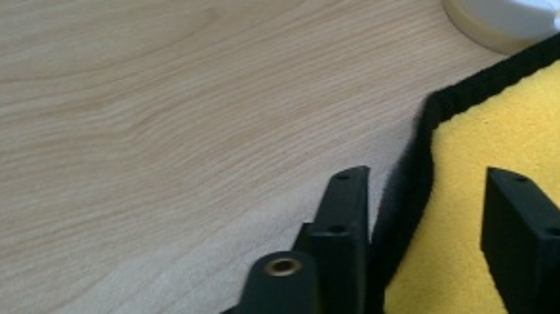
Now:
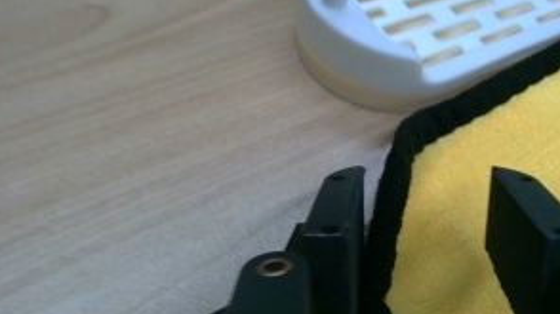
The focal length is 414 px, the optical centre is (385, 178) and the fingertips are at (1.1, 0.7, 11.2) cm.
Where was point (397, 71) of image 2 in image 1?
[537, 21]
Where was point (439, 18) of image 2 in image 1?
out of view
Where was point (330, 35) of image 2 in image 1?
out of view
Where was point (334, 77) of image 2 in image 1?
[480, 29]
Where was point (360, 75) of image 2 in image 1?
[505, 25]
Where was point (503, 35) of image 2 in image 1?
out of view
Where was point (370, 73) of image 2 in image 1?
[514, 23]
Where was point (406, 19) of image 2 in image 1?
out of view
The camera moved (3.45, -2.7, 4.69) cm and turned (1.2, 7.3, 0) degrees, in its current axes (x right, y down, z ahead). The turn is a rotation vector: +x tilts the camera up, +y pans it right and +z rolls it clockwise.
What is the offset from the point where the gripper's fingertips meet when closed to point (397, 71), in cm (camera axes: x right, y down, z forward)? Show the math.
Match in image 1: (537, 21)
Lens distortion: small
Corrected for the turn = (537, 21) rotated by (-1.2, -7.3, 0) degrees = (479, 36)
Parallax in x = 479 - 397 = 82 px
Pixels from centre = 479 - 385 = 94 px
Depth = (focal length × move right - pixels from centre × move ahead) / parallax = (414 × 3.45 - 94 × 4.69) / 82 = (1428.3 - 440.86) / 82 = 987.44 / 82 = 12.0 cm
Right of the camera = (x - centre x) × depth / focal length = (397 - 385) × 12.0 / 414 = 0.3 cm
Down from the camera = (y - centre y) × depth / focal length = (71 - 178) × 12.0 / 414 = -3.1 cm
Offset = (right, down, depth) - fingertips = (0.3, -3.1, 12.0) - (1.1, 0.7, 11.2) = (-0.8, -3.8, 0.8) cm
Between the fingers? no
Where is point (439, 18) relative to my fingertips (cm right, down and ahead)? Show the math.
Match in image 1: out of view, so can't triangulate
Depth by eye ≈ 15.0 cm
Right of the camera = (x - centre x) × depth / focal length = (439 - 385) × 15.0 / 414 = 2.0 cm
Down from the camera = (y - centre y) × depth / focal length = (18 - 178) × 15.0 / 414 = -5.8 cm
Offset = (right, down, depth) - fingertips = (2.0, -5.8, 15.0) - (1.1, 0.7, 11.2) = (0.9, -6.5, 3.8) cm
Between the fingers? no
